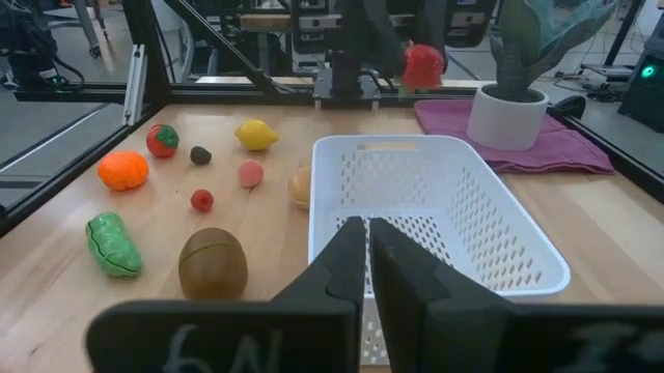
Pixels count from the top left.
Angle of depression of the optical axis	33°
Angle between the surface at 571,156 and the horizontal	5°
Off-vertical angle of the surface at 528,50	13°
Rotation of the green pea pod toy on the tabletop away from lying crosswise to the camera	49°
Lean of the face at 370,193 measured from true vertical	8°
